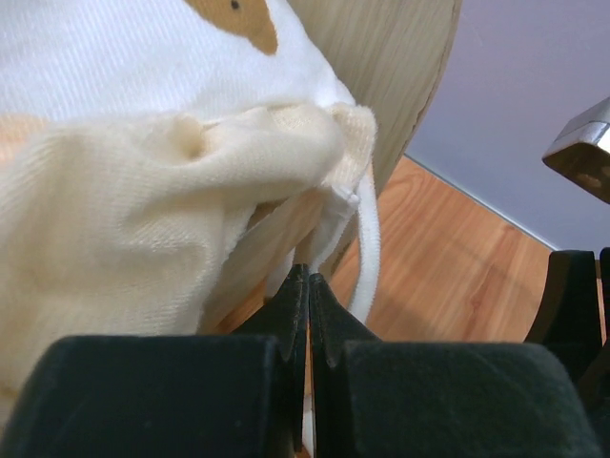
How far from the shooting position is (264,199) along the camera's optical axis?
0.100m

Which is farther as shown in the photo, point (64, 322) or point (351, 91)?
point (351, 91)

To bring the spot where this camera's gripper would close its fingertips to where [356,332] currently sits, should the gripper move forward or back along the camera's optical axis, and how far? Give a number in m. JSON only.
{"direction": "back", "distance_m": 0.064}

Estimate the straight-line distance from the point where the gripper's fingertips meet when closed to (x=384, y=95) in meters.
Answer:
0.090

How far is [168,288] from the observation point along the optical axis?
0.251 feet

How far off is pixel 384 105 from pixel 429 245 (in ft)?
0.602

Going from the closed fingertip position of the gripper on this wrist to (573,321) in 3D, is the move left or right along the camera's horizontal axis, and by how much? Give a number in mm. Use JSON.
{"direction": "right", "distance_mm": 112}

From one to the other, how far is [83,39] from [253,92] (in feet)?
0.132

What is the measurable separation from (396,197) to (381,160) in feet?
0.596

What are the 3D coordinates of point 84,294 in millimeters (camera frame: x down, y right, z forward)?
(12, -44, 72)

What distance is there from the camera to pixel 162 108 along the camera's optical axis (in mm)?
85

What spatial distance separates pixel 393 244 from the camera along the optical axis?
12.31 inches

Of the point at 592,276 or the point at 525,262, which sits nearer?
the point at 592,276

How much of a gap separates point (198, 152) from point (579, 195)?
0.481m

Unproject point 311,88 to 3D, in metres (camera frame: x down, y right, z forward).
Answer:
(-0.048, 0.000, 0.123)

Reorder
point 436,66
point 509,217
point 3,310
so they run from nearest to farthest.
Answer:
point 3,310
point 436,66
point 509,217

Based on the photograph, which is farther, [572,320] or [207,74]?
[572,320]

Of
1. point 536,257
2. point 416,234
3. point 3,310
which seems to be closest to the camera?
point 3,310

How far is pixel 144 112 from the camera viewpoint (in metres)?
0.082

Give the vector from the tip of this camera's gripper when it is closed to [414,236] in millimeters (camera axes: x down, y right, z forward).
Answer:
(-15, 92, 179)

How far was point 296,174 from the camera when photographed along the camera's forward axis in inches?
3.98

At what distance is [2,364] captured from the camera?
7.0 centimetres

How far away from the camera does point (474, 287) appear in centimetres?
30.5

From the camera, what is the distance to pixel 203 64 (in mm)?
91

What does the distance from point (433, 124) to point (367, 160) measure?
395 millimetres

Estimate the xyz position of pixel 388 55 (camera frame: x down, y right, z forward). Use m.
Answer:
(-0.076, 0.034, 0.160)

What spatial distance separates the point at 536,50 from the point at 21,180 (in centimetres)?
47.3
